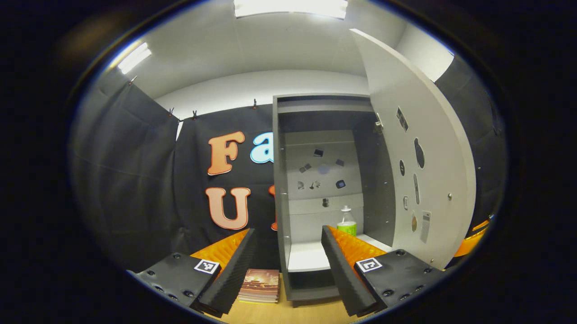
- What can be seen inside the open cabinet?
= a green and white bottle, small items on the back panel
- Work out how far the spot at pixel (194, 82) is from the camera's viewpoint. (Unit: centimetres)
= 161.7
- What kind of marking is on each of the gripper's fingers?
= a black and white square marker
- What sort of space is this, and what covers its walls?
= It is an indoor space with a white ceiling and black cloth hung around the walls.
